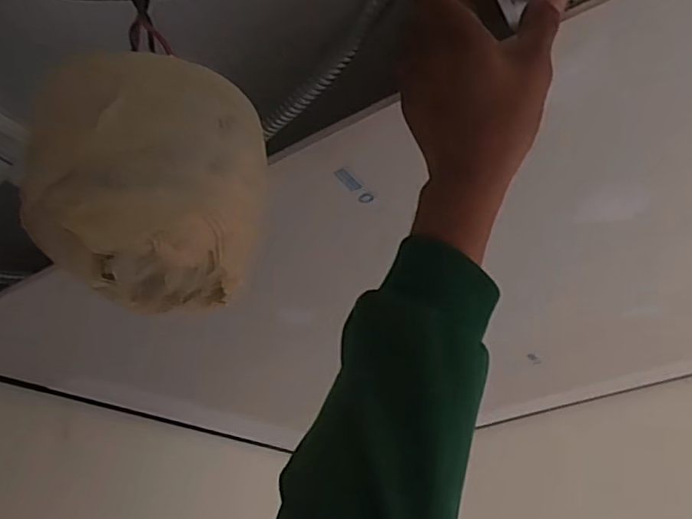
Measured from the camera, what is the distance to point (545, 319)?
1019 millimetres

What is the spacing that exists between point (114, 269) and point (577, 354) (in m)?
0.946

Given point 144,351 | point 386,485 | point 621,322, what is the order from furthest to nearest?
1. point 621,322
2. point 144,351
3. point 386,485

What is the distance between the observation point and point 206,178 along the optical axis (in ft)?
0.810

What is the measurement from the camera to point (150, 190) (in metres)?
0.227

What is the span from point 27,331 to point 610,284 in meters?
0.836

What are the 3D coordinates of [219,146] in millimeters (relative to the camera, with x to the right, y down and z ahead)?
(-53, -47, 256)

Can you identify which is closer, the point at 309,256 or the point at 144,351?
the point at 309,256

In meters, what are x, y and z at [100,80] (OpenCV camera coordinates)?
(-0.095, -0.069, 0.238)

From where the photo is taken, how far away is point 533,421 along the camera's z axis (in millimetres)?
1089

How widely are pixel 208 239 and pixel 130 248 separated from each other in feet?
0.100

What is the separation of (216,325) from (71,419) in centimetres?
32.9

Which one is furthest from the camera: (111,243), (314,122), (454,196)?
(314,122)

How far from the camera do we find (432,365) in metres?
0.319

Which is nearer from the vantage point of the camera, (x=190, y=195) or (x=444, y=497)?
(x=190, y=195)

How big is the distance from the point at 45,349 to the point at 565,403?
86.9 centimetres

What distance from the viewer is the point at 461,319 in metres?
0.334

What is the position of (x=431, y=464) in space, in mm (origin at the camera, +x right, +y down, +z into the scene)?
(42, 101, 302)

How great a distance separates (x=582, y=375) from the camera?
105.5cm

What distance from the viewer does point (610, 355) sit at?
3.408ft

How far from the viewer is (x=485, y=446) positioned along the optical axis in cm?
107.2

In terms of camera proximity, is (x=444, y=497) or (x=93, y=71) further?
(x=444, y=497)

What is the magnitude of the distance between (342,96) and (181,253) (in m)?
0.306
